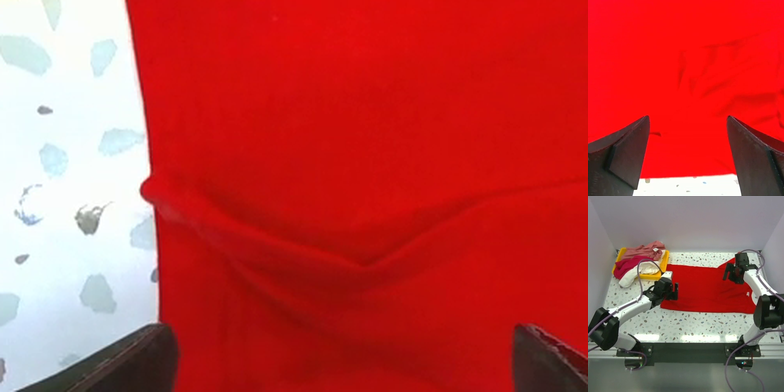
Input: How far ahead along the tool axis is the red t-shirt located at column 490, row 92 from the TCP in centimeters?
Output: Looks like 12.2 cm.
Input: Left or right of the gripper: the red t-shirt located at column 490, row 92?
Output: Pretty sure it's right.
